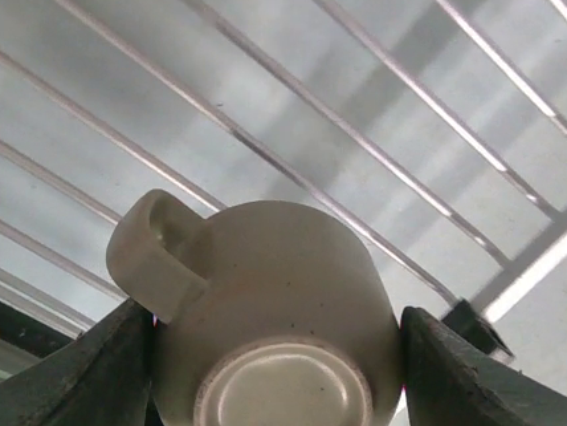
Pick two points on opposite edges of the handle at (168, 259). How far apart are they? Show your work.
Real span ≈ 2.6 cm
Endpoints: (120, 220), (205, 288)
Apparent span = √((205 - 120)² + (288 - 220)²) = 109 px
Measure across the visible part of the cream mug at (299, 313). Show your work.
Real span ≈ 5.6 cm
Endpoints: (152, 365), (382, 284)
Apparent span = √((382 - 152)² + (365 - 284)²) = 244 px
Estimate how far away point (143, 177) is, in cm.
22.9
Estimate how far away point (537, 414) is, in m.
0.08
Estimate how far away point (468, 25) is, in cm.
21.7
